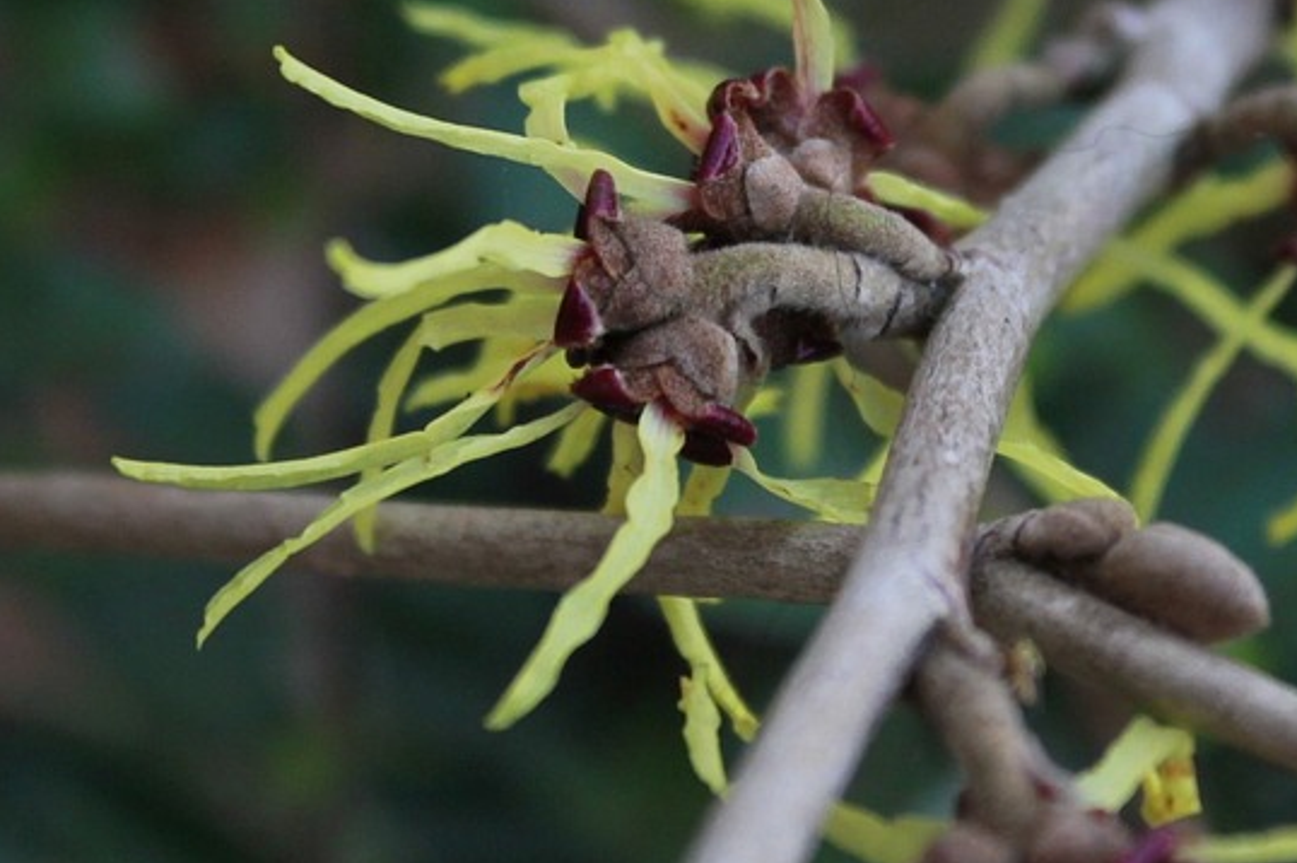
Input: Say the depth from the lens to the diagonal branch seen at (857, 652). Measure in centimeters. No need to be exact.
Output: I'd say 11cm.
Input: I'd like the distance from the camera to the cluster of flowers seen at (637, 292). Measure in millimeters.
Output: About 119mm.
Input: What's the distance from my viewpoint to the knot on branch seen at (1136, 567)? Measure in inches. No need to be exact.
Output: Maybe 5in.
